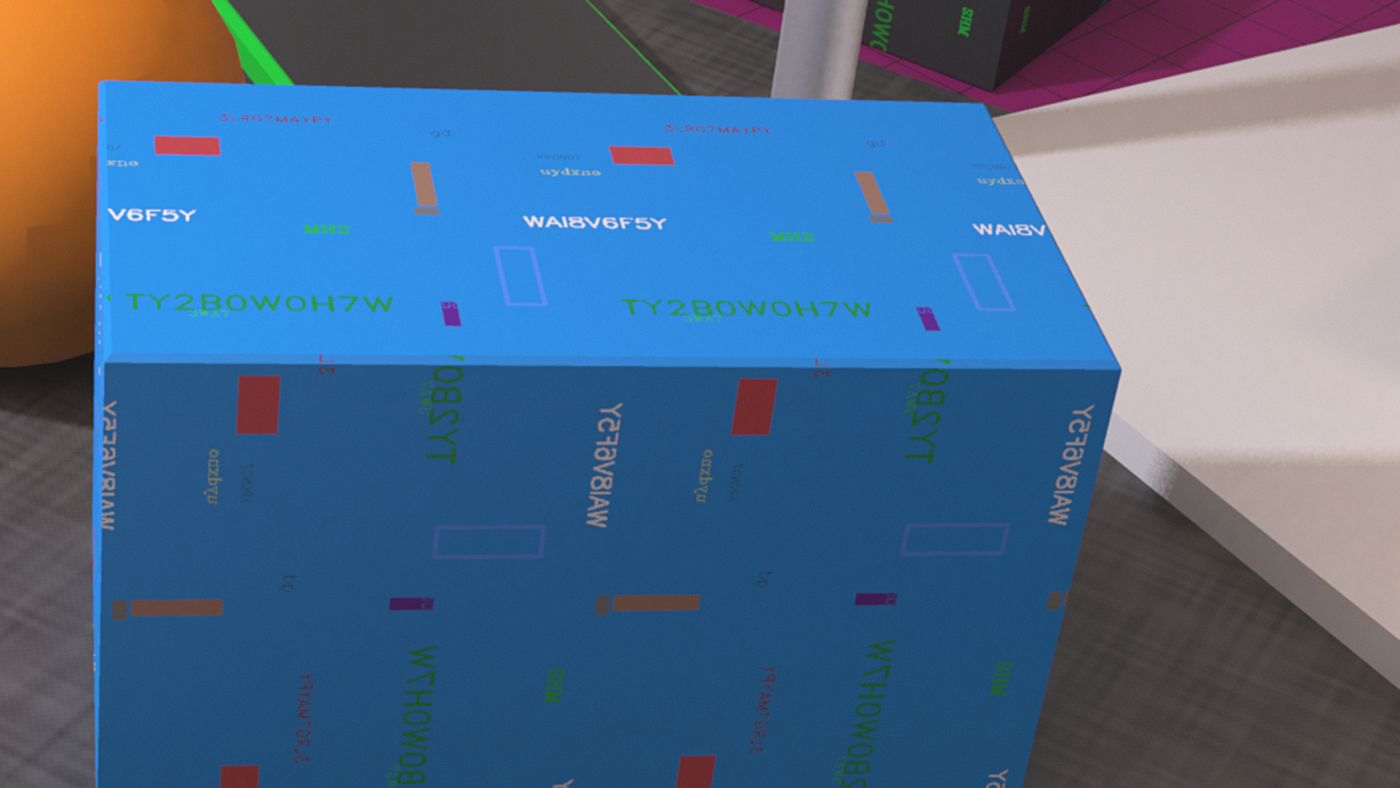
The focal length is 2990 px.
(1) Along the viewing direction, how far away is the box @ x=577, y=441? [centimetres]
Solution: 35 centimetres
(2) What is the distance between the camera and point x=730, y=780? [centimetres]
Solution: 38 centimetres
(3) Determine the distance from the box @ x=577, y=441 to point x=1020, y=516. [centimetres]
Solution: 6 centimetres
